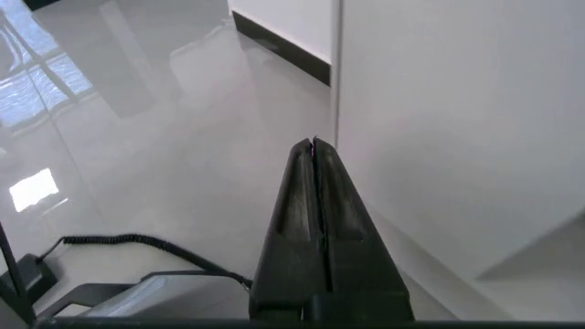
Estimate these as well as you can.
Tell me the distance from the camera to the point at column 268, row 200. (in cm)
56.8
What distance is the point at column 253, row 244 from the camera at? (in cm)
52.3
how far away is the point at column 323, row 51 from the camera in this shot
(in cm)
64.7
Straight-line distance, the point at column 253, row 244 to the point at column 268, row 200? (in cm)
8.7
